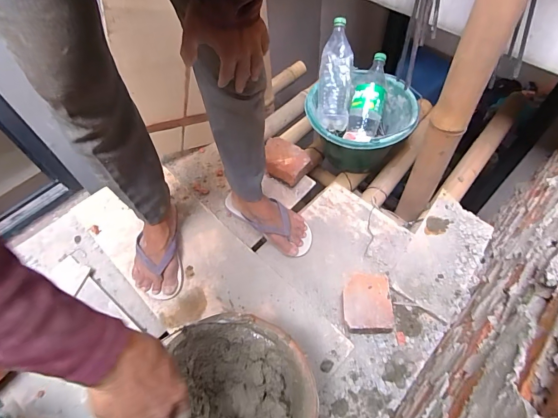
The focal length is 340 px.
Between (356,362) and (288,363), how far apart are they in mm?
196

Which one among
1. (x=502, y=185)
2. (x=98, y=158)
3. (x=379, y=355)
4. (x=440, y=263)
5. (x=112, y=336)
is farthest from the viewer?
(x=502, y=185)

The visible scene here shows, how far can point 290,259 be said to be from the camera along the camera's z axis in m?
0.807

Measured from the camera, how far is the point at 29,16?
0.390 metres

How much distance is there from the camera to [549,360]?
27.9cm

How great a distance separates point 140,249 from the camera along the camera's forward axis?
799 mm

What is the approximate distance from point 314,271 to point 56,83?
58.5 cm

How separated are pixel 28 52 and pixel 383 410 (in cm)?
76.2

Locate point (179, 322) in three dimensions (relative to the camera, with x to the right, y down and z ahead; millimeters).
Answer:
(-212, 244, 747)

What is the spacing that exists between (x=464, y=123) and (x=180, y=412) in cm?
64.6

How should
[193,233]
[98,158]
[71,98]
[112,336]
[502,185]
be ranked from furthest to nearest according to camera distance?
[502,185] → [193,233] → [98,158] → [71,98] → [112,336]

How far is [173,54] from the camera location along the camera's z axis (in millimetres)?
816

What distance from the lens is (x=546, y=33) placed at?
61.1 cm

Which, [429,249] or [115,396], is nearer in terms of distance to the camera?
[115,396]

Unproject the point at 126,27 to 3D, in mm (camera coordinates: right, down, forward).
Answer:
(-319, -383, 726)

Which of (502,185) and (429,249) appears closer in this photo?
(429,249)

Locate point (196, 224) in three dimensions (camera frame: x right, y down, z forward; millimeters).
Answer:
(-205, 38, 867)

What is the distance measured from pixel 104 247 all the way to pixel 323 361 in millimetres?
577

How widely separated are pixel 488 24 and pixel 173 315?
77.2cm

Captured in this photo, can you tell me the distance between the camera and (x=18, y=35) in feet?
1.314

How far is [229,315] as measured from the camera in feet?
1.896

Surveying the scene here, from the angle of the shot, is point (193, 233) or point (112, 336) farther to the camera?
point (193, 233)

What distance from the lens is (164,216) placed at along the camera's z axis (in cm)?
77.6
